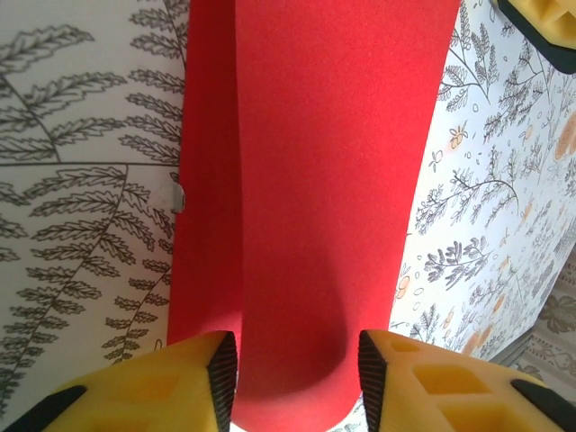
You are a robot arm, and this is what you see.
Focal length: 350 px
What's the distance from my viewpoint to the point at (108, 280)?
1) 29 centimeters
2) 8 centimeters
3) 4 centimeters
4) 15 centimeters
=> 2)
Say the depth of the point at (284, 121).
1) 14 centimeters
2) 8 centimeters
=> 2)
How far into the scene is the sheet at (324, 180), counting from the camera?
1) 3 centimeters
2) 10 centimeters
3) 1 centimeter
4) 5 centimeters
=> 2)
